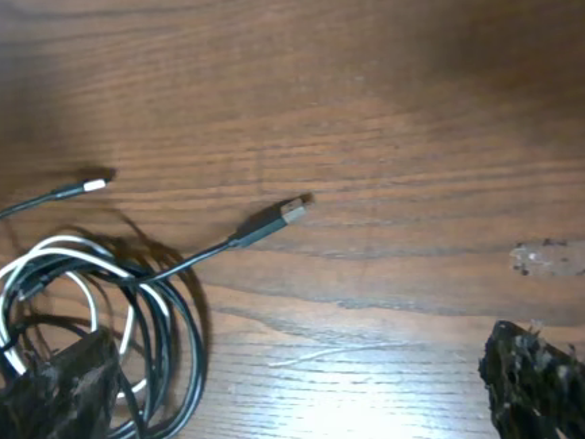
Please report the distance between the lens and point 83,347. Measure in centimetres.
About 8.7 centimetres.
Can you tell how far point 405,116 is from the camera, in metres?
About 0.223 metres.
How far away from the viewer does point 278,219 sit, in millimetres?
About 243 millimetres.
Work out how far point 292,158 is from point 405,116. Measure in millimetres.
About 64 millimetres.
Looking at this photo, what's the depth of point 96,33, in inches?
About 11.4 inches.
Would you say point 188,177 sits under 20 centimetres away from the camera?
No.
